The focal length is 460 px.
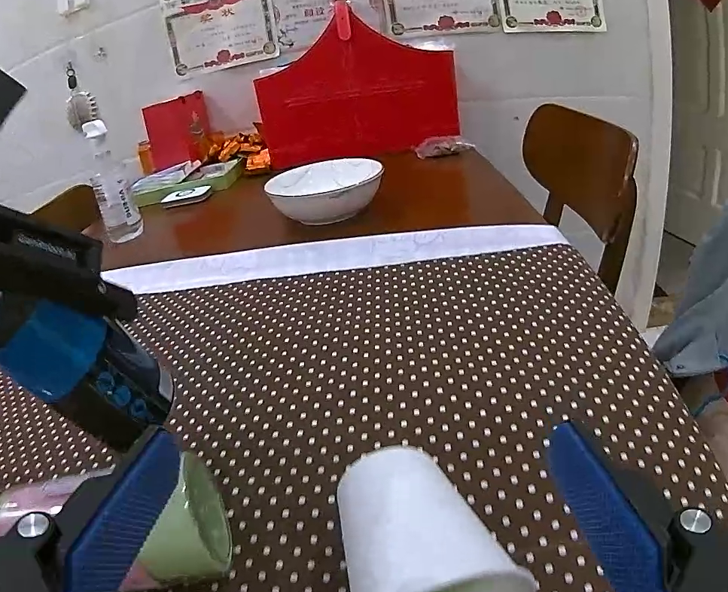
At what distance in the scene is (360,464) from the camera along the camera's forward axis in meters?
0.205

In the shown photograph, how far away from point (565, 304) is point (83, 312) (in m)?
0.353

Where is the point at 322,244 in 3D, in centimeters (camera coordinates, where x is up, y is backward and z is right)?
(5.9, -53.3, -4.8)

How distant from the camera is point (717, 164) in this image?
5.041 feet

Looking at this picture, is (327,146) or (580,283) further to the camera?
(327,146)

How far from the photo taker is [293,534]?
0.227m

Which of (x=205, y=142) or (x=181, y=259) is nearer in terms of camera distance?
(x=181, y=259)

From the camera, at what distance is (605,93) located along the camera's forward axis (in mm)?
1010

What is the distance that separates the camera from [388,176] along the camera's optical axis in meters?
0.770

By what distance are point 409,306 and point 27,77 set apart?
1.342 metres

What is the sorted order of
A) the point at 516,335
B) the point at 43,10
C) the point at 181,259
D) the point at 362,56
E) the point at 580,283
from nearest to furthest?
the point at 516,335, the point at 580,283, the point at 181,259, the point at 362,56, the point at 43,10

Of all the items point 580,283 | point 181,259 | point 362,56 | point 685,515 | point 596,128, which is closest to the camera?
point 685,515

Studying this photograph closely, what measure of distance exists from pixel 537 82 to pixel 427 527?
3.706 feet

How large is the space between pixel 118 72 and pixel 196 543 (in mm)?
1225

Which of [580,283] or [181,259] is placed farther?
[181,259]

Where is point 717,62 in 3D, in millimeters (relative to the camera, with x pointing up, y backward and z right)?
(970, -1329, 1471)

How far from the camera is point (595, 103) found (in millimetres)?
1026

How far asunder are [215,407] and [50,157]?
1.241m

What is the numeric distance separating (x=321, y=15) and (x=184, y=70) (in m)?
0.369

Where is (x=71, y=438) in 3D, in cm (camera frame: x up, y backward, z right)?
(-11.4, -30.7, -23.5)

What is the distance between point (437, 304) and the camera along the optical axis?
402 mm

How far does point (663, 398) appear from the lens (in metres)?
0.258

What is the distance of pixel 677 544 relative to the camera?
0.198 ft
